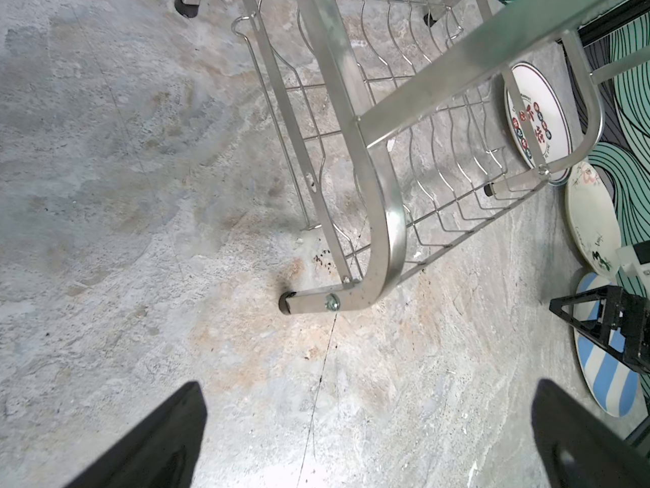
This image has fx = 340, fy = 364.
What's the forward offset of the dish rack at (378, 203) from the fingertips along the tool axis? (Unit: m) 0.063 metres.
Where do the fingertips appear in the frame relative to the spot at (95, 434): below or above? Above.
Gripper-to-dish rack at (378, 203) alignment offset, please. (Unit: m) 0.005 metres right, then 0.023 metres up.
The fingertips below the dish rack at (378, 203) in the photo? Yes.
